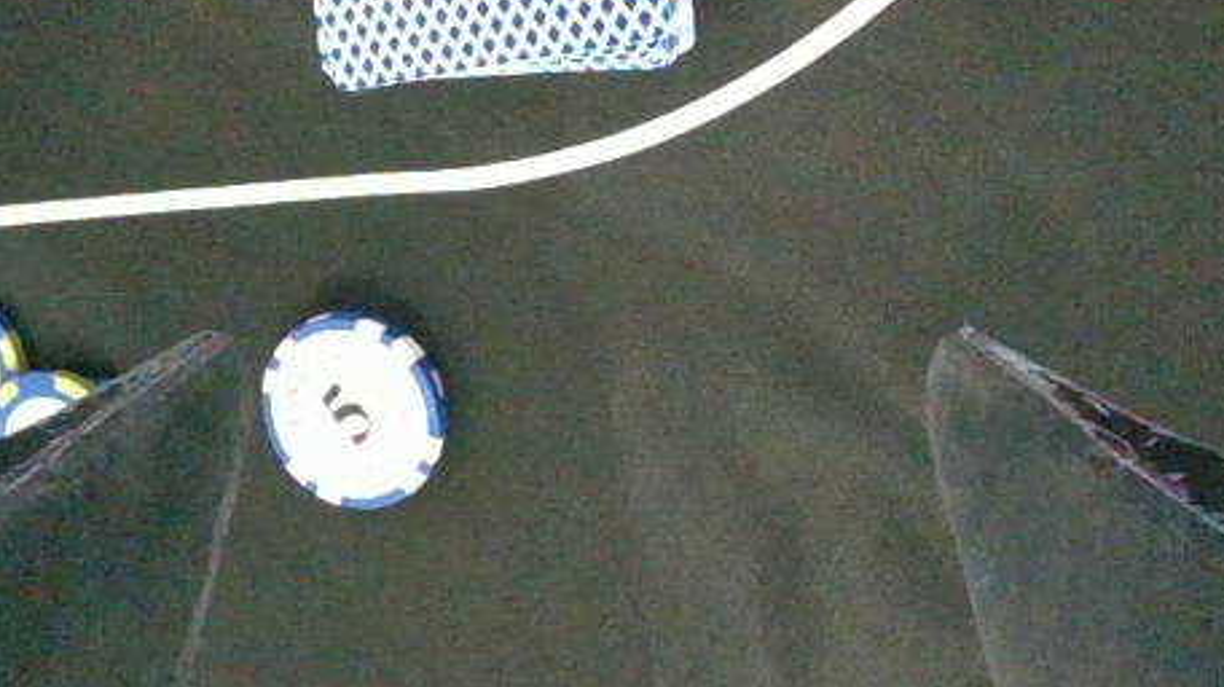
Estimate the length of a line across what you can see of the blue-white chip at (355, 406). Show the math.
True span ≈ 4.1 cm
Endpoints: (355, 315), (355, 508)
Span in the image = 508 - 315 = 193 px
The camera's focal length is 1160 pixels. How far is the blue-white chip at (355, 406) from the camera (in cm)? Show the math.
Distance = focal length × true span / span in the image = 1160 × 4.1 / 193 = 24.6 cm
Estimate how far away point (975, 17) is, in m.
0.191
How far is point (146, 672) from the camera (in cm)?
11.7
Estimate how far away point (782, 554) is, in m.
0.217
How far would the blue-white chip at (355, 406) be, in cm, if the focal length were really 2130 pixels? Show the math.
Distance = focal length × true span / span in the image = 2130 × 4.1 / 193 = 45.2 cm
